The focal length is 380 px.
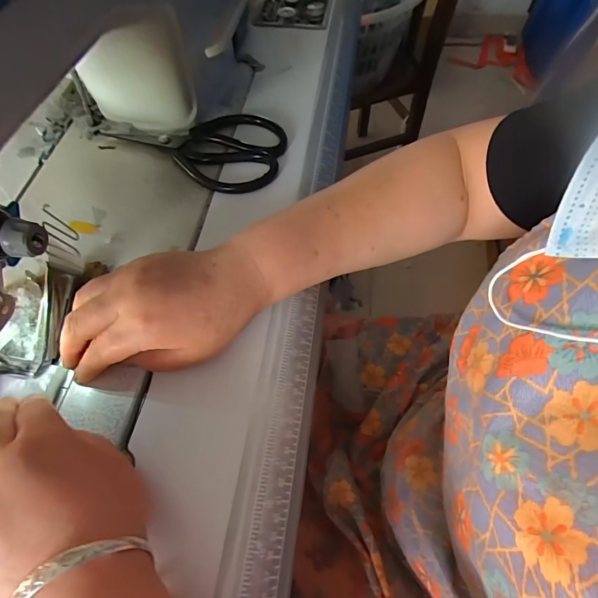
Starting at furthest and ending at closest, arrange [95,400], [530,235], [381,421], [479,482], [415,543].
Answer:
[381,421]
[415,543]
[95,400]
[530,235]
[479,482]

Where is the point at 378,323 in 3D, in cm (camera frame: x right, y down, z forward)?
(9.9, 3.1, 46.6)

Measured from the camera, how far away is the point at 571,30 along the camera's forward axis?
1597 millimetres

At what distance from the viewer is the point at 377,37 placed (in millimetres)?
825

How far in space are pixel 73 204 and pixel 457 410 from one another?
366 millimetres

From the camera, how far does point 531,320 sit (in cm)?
18.8

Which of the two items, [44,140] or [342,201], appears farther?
[44,140]

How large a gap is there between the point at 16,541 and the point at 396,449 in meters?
0.285

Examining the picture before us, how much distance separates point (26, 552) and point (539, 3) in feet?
8.286

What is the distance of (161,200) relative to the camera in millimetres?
355

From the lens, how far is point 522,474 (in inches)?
6.65

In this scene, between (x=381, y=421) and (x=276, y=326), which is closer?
(x=276, y=326)

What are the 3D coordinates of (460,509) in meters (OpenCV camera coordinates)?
(0.089, 0.117, 0.208)

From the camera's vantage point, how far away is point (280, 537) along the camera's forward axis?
0.230 metres

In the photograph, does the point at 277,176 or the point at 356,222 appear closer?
the point at 356,222

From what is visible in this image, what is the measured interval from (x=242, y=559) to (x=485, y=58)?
7.997ft

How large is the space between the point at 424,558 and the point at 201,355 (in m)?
0.234

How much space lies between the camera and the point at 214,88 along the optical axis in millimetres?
395

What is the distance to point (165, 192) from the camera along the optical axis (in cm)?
36.0

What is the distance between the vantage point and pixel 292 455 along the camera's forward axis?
0.828ft

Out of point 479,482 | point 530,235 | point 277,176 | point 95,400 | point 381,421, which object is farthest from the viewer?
point 381,421

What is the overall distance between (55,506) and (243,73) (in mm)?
463

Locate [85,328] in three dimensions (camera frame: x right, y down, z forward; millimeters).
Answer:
(-135, 19, 238)
